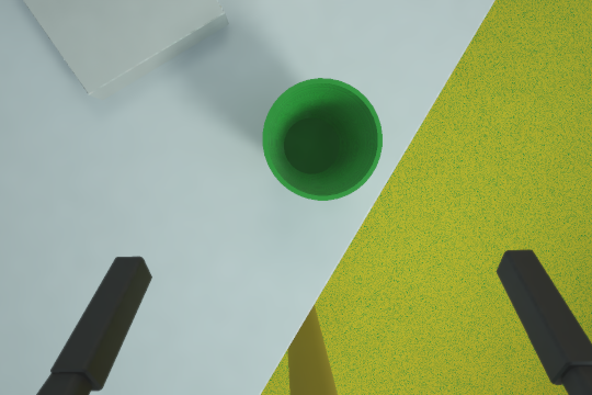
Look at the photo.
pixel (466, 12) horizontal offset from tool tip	12 centimetres to the right
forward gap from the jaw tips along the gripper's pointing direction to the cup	19 centimetres
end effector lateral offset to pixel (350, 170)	2 centimetres to the right
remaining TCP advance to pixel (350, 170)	14 centimetres
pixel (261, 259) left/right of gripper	Left
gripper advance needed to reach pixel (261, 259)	13 centimetres
